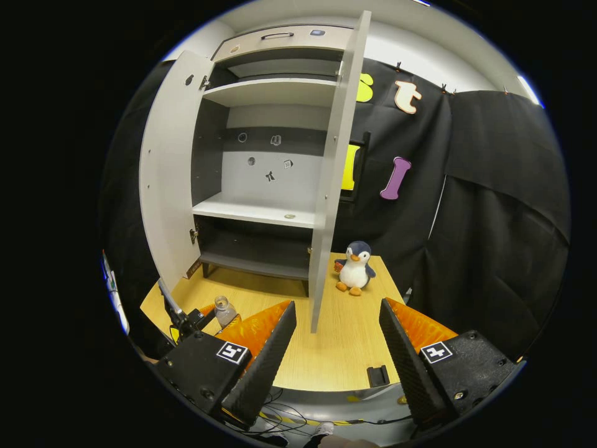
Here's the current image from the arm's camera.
Input: So how far away from us is the small black block near (377, 375) in this picture, in millimetres?
Output: The small black block near (377, 375) lies at roughly 298 mm from the camera.
Input: How far from the camera would you say the plush penguin near (356, 267) is, in millimetres?
Output: As far as I can tell, the plush penguin near (356, 267) is 671 mm from the camera.
Input: Please report the distance between the lens and the table near (346, 348). Give it in millimetres.
Output: The range from the camera to the table near (346, 348) is 453 mm.
Input: Camera-to-spot at (339, 289) range, in millimetres?
Output: The image puts the spot at (339, 289) at a depth of 727 mm.
Input: Quick one: depth of the spot at (273, 186), in millimetres?
Output: The camera's distance to the spot at (273, 186) comes out to 735 mm.
Input: What depth would a depth sensor at the camera report for the spot at (380, 173), in millimetres?
Output: The range from the camera to the spot at (380, 173) is 954 mm.
Input: Taking the spot at (478, 261) as the reference, how far behind it is the spot at (417, 115) in depth, in millimetres?
Output: Seen from the camera, the spot at (417, 115) lies further off than the spot at (478, 261) by about 150 mm.
Input: How far off is the spot at (355, 362) from whoever took this picture, in millimetres?
Output: The z-distance from the camera to the spot at (355, 362) is 394 mm.
